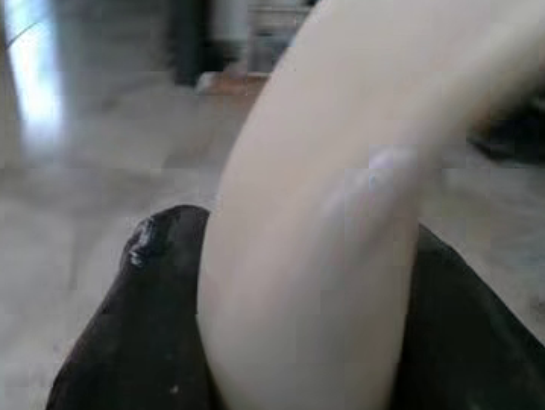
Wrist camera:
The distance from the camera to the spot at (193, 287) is 6 cm.
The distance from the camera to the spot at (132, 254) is 7 cm.
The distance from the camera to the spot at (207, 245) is 6 cm.
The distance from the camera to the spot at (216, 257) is 6 cm.
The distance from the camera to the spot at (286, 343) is 6 cm.
